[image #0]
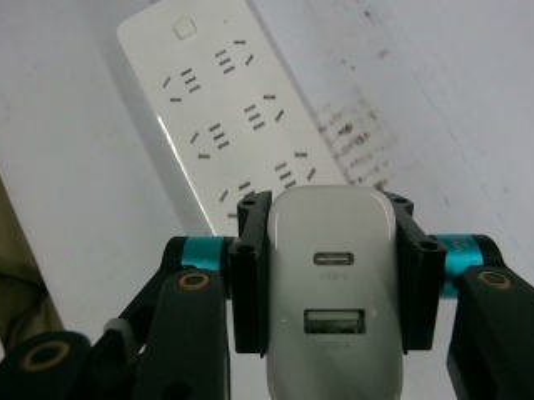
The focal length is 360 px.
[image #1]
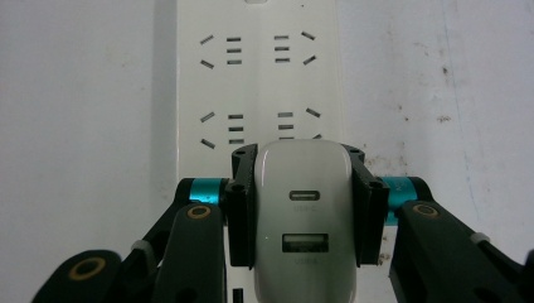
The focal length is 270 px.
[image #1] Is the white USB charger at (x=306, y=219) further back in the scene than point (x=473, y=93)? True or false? False
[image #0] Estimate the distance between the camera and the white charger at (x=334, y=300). About 8.1 centimeters
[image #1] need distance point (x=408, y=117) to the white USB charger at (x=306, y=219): About 12.3 centimeters
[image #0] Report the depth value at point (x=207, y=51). About 23.5 centimeters
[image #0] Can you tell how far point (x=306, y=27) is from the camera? About 25.8 centimeters
